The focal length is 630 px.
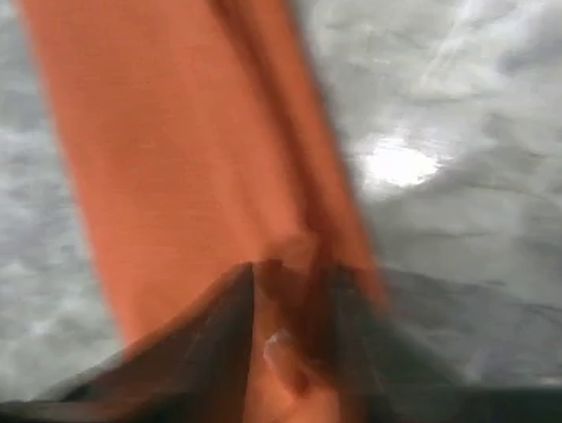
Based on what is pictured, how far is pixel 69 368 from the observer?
0.23m

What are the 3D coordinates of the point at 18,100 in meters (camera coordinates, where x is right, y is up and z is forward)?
(-0.085, 0.036, 0.207)

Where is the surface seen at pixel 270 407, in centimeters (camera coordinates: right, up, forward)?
(-0.2, -5.0, 15.9)

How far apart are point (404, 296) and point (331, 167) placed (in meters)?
0.03

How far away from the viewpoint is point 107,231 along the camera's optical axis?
0.18 meters

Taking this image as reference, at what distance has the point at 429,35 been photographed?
123 mm

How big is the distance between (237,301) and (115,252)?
0.232ft

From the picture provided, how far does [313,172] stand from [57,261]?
117mm

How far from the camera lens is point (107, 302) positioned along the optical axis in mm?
209

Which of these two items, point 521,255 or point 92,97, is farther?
point 92,97

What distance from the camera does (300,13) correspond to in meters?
0.14

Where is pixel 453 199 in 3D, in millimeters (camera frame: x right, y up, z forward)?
(36, 2, 130)

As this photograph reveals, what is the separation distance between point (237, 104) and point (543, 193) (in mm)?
69

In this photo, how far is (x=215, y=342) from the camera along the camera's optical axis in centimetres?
9.7

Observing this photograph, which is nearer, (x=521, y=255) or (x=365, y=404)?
(x=365, y=404)

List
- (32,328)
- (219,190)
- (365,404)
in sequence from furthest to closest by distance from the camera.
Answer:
(32,328) → (219,190) → (365,404)

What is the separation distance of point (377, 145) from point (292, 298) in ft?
0.13

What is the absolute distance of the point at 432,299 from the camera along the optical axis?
139 mm

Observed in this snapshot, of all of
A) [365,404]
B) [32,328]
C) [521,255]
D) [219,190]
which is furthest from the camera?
[32,328]

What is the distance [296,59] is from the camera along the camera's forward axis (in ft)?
0.45

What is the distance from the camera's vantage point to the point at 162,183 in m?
0.16

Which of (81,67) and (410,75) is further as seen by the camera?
(81,67)

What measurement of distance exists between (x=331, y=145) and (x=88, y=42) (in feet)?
0.24
